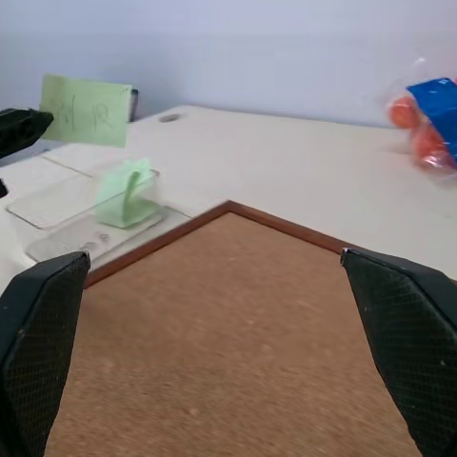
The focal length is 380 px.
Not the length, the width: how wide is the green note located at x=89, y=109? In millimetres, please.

49 millimetres

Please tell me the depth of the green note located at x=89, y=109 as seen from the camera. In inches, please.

11.8 inches

